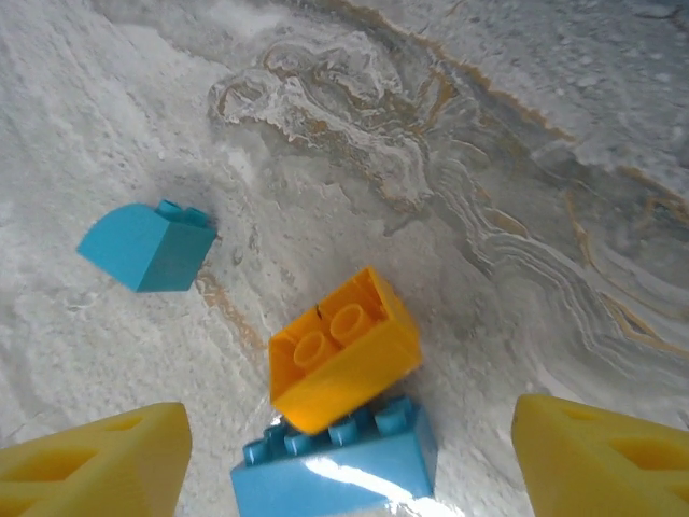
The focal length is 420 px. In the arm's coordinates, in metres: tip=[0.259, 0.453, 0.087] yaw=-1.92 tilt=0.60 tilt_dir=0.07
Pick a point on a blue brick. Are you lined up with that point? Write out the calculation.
Blue brick: at (333, 472)
Spot straight below the gripper: (383, 385)
Gap right in the image ≈ -0.015 m
Gap up in the image ≈ -0.026 m
Image right, in the arm's axes = (cos(yaw), sin(yaw)) = (cos(-1.92), sin(-1.92)) = (-0.342, -0.940)
Image up, in the arm's axes = (-sin(yaw), cos(yaw)) = (0.940, -0.342)
Move = gap right · image right + gap up · image up = -0.015 · (-0.342, -0.940) + (-0.026) · (0.940, -0.342) = (-0.019, 0.023) m
New position = tip + move = (0.259, 0.453) + (-0.019, 0.023) = (0.240, 0.476) m
Length of the move = √((-0.019)² + 0.023²) = 0.030 m
Lined up (within 0.02 m)? 0.030 ≥ 0.02, so no
